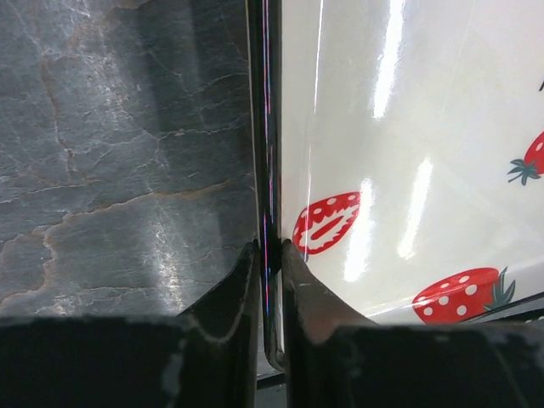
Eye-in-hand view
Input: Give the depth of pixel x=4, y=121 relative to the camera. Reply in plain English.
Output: Close to 4.9 in.
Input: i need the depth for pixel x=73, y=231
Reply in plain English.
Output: It's 6.2 in away.
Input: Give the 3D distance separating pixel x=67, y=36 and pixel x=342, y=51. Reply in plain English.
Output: 3.5 in or so.
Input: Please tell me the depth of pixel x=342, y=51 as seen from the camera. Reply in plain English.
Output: Its depth is about 5.2 in.
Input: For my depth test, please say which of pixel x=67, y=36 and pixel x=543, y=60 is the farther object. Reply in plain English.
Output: Pixel x=543, y=60 is more distant.
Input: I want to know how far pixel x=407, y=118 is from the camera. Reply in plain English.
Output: 6.2 in, roughly.
